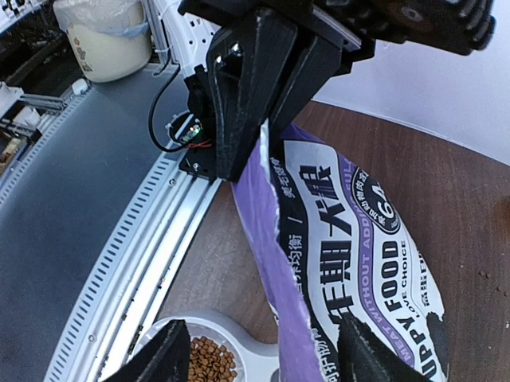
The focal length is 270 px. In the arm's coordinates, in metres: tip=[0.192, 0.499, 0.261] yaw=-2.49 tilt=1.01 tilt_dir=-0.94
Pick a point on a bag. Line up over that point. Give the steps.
Bag: pixel (337, 255)
Where the gripper would land: (259, 346)
Offset right in the image ≈ 0.047 m
Offset up in the image ≈ 0.048 m
Image right, in the arm's axes = (cos(yaw), sin(yaw)) = (cos(-2.49), sin(-2.49)) = (-0.795, -0.606)
Image up, in the arm's axes = (-sin(yaw), cos(yaw)) = (0.606, -0.795)
Move = offset right × image right + offset up × image up = 0.047 × (-0.795, -0.606) + 0.048 × (0.606, -0.795) = (-0.008, -0.067) m
Goal = tip + move = (0.192, 0.499) + (-0.008, -0.067) = (0.184, 0.432) m
Distance to move = √((-0.008)² + (-0.067)²) = 0.067 m
Lined up to begin with (within 0.02 m)? 0.067 ≥ 0.02, so no
